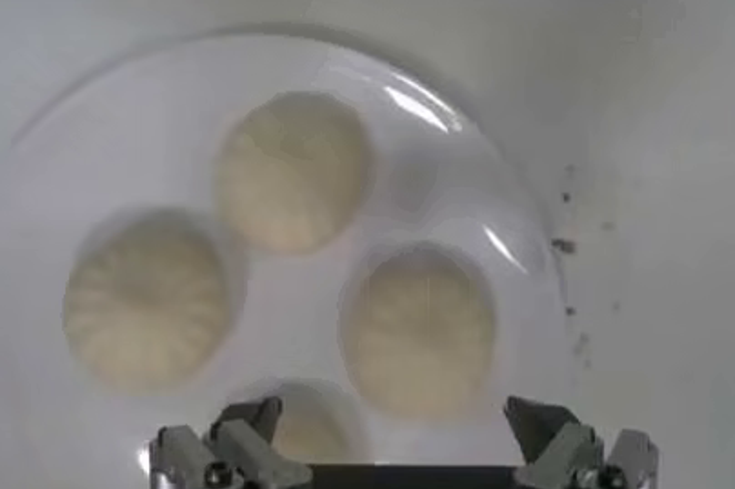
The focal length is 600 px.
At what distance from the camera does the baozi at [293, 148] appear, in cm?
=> Close to 31.1 cm.
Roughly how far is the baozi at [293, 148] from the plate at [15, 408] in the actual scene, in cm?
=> The distance is about 18.8 cm.
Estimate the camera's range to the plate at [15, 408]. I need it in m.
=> The camera is 0.288 m from the plate at [15, 408].
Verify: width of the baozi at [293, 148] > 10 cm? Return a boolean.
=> false
